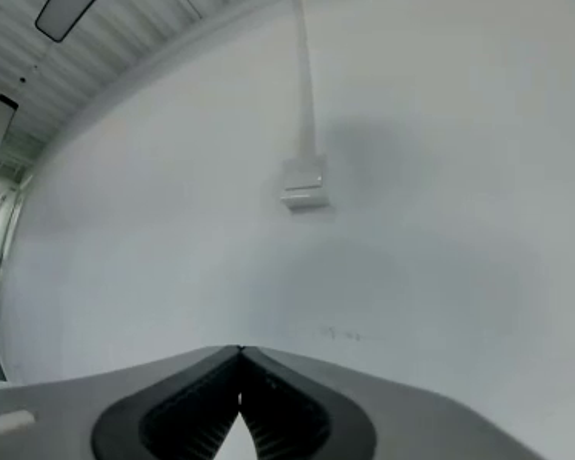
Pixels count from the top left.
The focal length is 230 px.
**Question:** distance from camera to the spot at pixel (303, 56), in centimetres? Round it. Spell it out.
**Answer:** fifty-seven centimetres

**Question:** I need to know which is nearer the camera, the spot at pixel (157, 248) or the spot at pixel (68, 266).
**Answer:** the spot at pixel (157, 248)

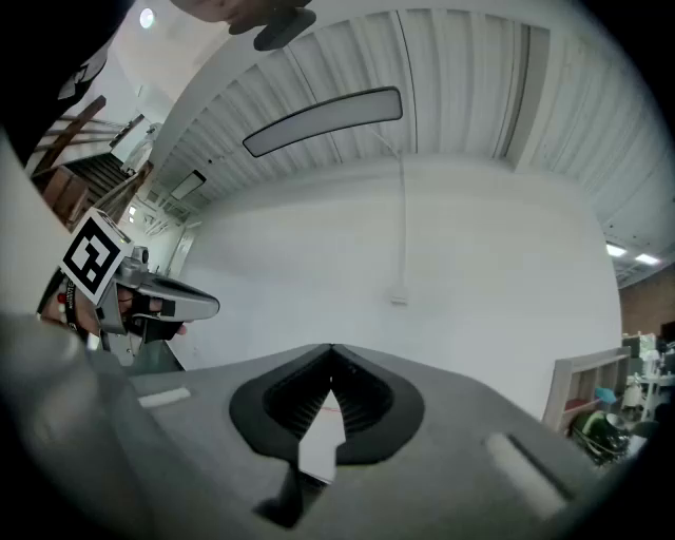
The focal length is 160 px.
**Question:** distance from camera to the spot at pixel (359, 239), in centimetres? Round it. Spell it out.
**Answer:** one hundred two centimetres

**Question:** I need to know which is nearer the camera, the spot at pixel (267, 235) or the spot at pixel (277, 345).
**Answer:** the spot at pixel (277, 345)

